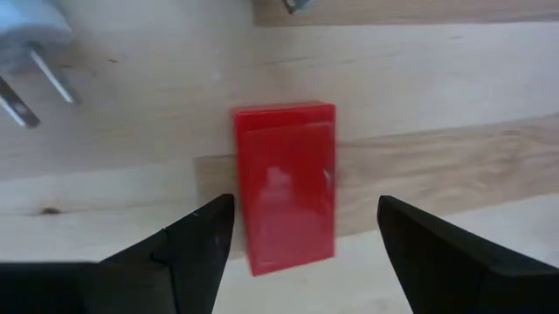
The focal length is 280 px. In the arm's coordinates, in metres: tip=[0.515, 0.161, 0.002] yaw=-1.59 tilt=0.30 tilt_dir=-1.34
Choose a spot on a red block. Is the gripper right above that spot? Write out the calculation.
Red block: pixel (286, 185)
Spot straight below the gripper: (307, 207)
Offset right in the image ~ -0.010 m
Offset up in the image ~ 0.013 m
Image right, in the arm's axes = (cos(yaw), sin(yaw)) = (cos(-1.59), sin(-1.59)) = (-0.019, -1.000)
Image up, in the arm's axes = (-sin(yaw), cos(yaw)) = (1.000, -0.019)
Move = offset right * image right + offset up * image up = -0.010 * (-0.019, -1.000) + 0.013 * (1.000, -0.019) = (0.013, 0.010) m
Target = tip + move = (0.515, 0.161) + (0.013, 0.010) = (0.528, 0.171) m
Length of the move = sqrt(0.013**2 + 0.010**2) = 0.016 m
Lined up (within 0.02 m)? 0.016 < 0.02, so yes
